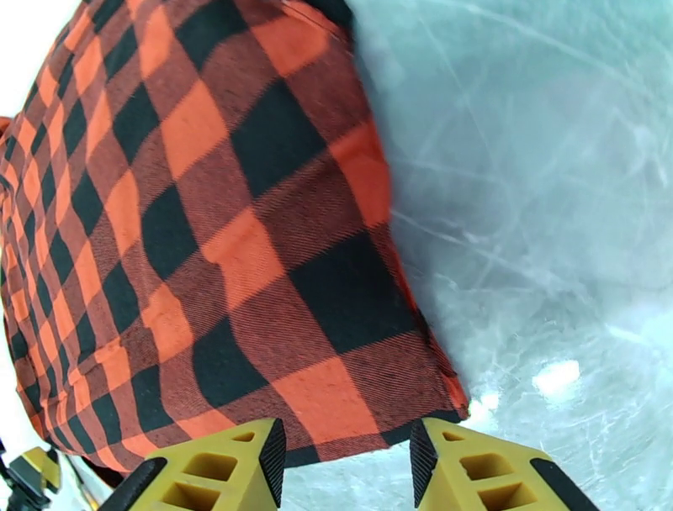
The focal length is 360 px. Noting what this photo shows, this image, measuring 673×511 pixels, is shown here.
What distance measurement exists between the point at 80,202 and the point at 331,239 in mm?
211

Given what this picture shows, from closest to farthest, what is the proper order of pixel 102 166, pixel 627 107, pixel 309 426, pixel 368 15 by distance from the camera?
pixel 627 107, pixel 368 15, pixel 309 426, pixel 102 166

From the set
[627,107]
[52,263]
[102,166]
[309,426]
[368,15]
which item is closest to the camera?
[627,107]

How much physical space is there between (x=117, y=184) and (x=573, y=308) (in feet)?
0.811

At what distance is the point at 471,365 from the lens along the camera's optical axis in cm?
12.8

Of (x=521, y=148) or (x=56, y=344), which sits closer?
(x=521, y=148)

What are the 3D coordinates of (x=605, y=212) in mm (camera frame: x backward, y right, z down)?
(-103, 96, -17)

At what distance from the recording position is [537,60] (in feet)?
0.342

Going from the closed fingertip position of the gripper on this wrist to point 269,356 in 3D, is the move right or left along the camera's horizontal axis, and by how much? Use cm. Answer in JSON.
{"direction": "left", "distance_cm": 3.5}

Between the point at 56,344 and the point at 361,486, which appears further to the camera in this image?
the point at 56,344

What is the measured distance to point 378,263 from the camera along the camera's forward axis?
0.429 ft

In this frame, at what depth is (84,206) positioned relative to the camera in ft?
0.668

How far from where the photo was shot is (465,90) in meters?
0.117

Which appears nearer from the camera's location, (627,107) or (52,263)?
(627,107)

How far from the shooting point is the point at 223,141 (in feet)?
0.466

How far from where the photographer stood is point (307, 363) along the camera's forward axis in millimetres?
142

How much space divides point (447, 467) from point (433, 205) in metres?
0.091

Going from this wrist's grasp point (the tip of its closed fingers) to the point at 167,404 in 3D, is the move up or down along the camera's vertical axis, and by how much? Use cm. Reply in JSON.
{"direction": "down", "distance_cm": 3.5}

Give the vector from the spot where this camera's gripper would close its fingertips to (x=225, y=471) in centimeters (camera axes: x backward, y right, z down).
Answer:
(2.0, -3.1, 0.3)

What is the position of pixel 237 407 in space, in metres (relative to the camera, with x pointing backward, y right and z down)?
(-0.156, -0.052, 0.073)

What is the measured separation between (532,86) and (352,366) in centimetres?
12.9

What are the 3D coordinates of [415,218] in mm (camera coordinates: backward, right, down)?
(-130, 26, -14)

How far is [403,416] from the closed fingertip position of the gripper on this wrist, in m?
0.050

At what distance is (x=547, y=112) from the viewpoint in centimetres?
10.7

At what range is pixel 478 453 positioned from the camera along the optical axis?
2.62 inches

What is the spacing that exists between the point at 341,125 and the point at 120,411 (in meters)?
0.234
